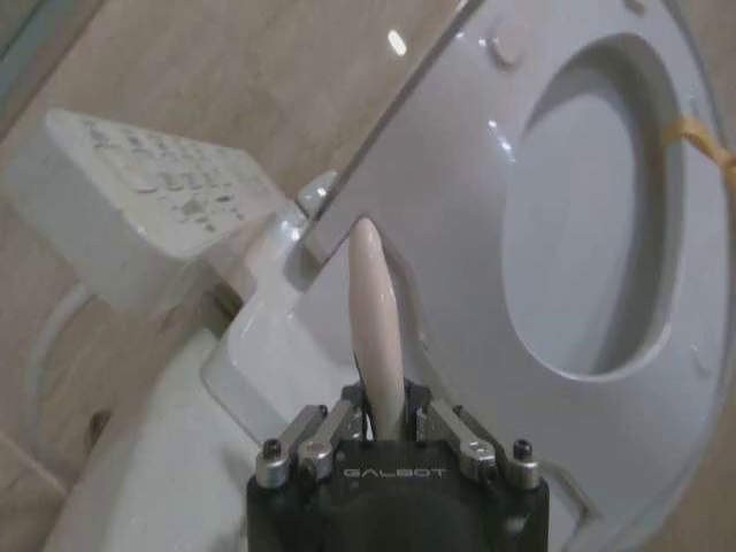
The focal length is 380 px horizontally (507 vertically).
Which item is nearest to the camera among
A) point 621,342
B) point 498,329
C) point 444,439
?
point 444,439

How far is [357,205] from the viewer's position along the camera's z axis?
307mm

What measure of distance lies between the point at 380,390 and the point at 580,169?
14.96 inches

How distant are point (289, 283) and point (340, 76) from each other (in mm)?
354

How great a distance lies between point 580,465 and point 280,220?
12.50 inches

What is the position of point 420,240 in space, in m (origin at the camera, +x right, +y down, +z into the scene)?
(0.039, -0.023, 0.293)

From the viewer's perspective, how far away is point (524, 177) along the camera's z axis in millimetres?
399

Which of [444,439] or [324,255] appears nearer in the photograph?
[444,439]

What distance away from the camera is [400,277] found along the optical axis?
1.011 ft

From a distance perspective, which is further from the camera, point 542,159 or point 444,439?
point 542,159

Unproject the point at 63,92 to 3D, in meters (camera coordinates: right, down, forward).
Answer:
(-0.401, -0.185, 0.488)

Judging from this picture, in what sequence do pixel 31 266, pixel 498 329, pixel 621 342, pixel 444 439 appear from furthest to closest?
pixel 31 266 > pixel 621 342 > pixel 498 329 > pixel 444 439

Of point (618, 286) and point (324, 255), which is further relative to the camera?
point (618, 286)

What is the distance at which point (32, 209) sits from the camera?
5.19 inches

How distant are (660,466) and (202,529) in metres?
0.385

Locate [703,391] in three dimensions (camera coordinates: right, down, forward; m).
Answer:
(0.324, 0.081, 0.358)

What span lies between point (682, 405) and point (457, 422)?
1.114ft

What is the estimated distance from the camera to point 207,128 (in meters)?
0.546

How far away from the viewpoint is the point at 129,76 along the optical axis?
1.669ft

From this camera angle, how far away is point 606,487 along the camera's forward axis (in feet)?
1.077

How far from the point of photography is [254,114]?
1.833 feet

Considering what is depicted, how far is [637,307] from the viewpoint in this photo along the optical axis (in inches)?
16.13

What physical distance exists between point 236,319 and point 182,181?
10.7 centimetres
